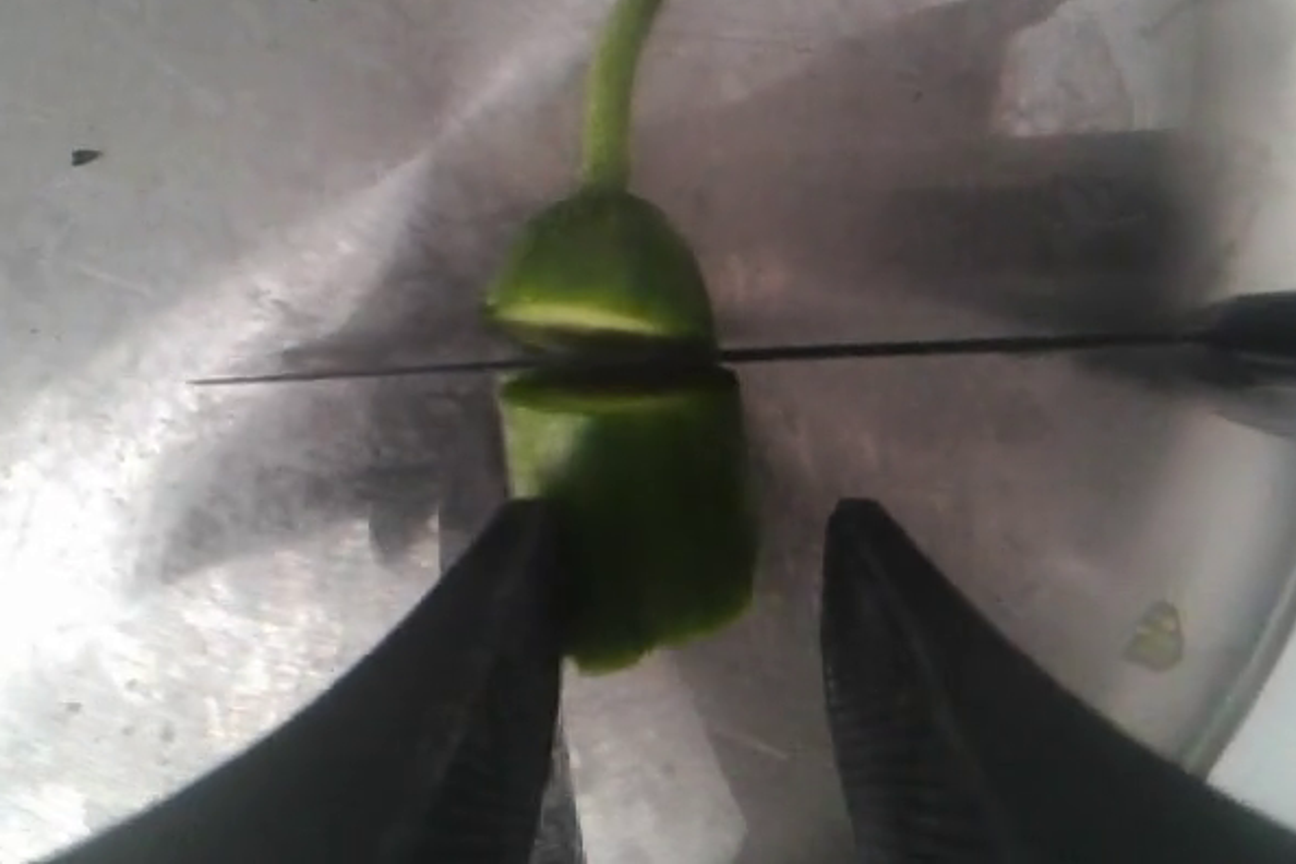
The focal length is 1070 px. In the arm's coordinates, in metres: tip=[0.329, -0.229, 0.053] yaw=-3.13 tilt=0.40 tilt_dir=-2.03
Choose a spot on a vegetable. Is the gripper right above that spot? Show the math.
Vegetable: pixel (636, 450)
Going straight down, the gripper lands at: (693, 579)
Gap right in the picture ~ -0.007 m
Gap up in the picture ~ 0.014 m
Picture right, in the arm's axes = (cos(yaw), sin(yaw)) = (cos(-3.13), sin(-3.13)) = (-1.000, -0.012)
Picture up, in the arm's axes = (-sin(yaw), cos(yaw)) = (0.012, -1.000)
Move = gap right * picture right + gap up * picture up = -0.007 * (-1.000, -0.012) + 0.014 * (0.012, -1.000) = (0.007, -0.014) m
New position = tip + move = (0.329, -0.229) + (0.007, -0.014) = (0.336, -0.243) m
Distance to move = sqrt(0.007**2 + (-0.014)**2) = 0.016 m
Lined up (within 0.02 m)? 0.016 < 0.02, so yes
